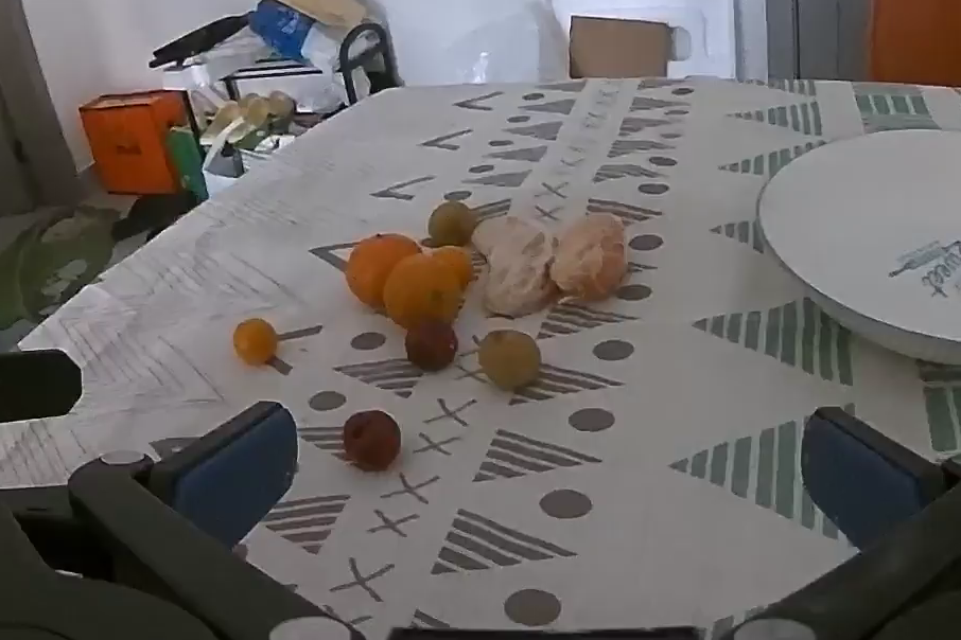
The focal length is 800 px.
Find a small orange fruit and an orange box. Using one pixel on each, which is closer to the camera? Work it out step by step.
Small orange fruit: at (377, 254), depth ≈ 40.9 cm
Orange box: at (124, 126), depth ≈ 236.9 cm
Depths: 40.9 < 236.9
Closer: small orange fruit
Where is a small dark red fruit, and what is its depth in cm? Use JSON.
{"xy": [371, 437], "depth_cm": 30.5}
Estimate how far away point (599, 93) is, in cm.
65.2
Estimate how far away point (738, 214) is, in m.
0.443
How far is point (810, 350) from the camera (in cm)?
33.7
